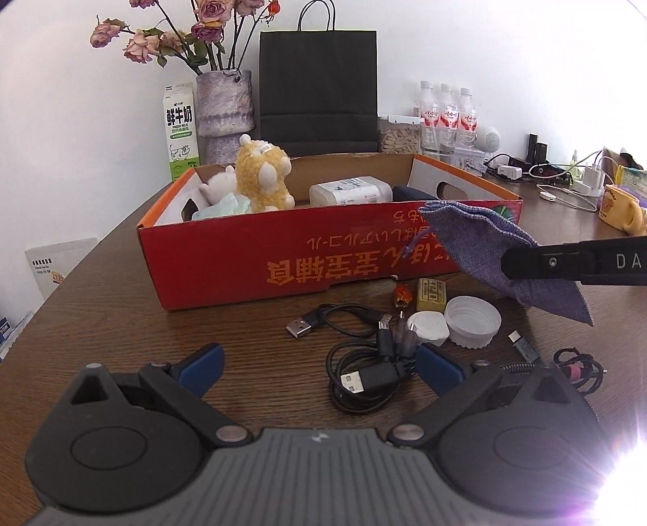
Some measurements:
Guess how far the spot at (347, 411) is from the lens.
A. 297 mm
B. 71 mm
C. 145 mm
C

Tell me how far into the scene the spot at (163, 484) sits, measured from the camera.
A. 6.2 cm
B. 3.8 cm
B

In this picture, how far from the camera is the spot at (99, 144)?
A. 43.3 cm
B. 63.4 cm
B

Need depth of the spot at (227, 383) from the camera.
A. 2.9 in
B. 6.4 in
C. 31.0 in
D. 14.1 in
B

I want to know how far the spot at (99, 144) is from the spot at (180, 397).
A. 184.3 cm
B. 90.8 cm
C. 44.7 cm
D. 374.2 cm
B

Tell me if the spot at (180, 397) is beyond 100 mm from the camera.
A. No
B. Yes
A

